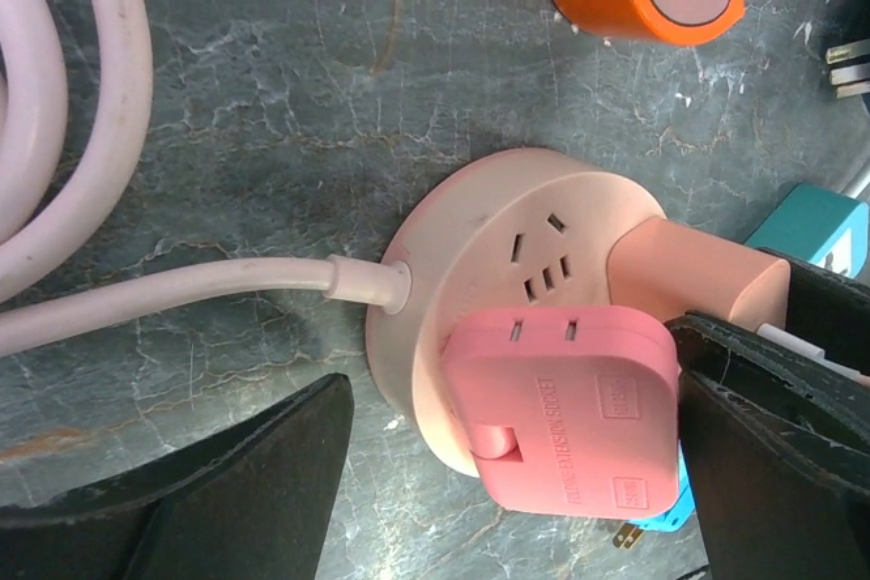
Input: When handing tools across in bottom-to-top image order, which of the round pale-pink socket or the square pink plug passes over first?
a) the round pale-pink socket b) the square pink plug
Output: b) the square pink plug
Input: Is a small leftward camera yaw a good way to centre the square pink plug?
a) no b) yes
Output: a) no
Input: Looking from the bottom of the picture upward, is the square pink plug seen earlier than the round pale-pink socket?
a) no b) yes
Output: b) yes
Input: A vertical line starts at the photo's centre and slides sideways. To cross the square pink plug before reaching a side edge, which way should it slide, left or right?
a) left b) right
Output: b) right
